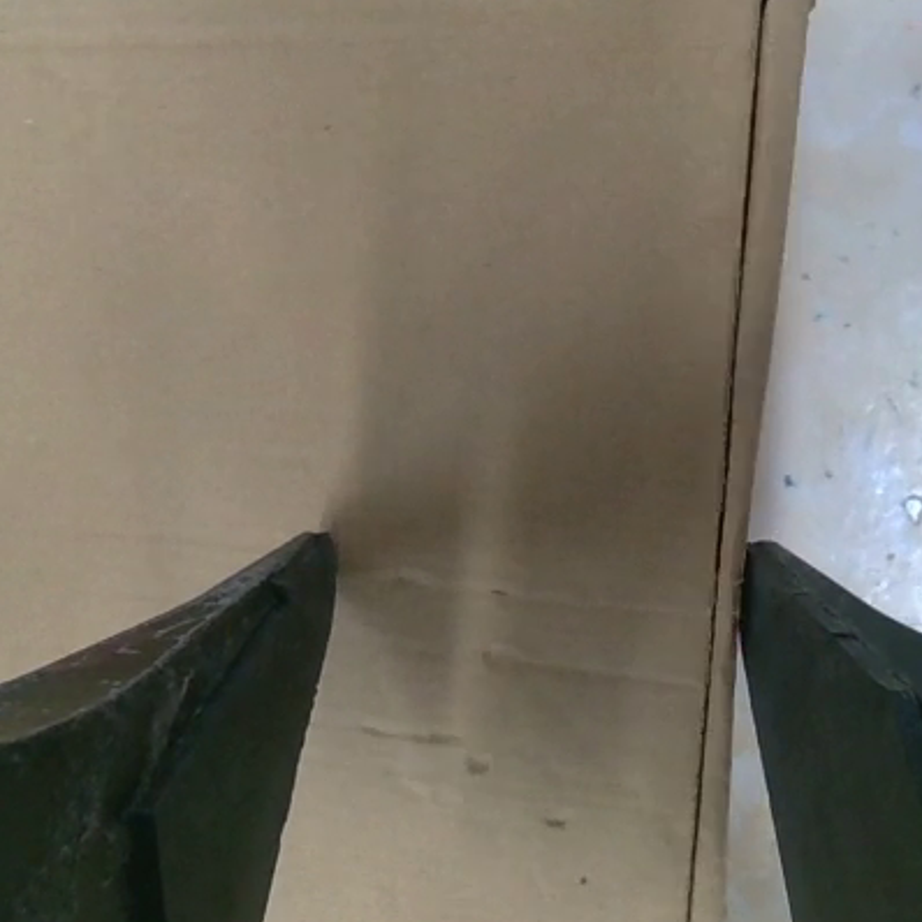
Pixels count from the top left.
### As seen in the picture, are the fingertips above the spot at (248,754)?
Yes.

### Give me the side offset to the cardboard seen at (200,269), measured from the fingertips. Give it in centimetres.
From here, 5 cm left.

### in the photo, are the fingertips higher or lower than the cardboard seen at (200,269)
In the photo, the fingertips appear lower than the cardboard seen at (200,269).

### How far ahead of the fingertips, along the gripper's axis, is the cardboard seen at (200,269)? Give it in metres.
About 0.04 m, forward only.

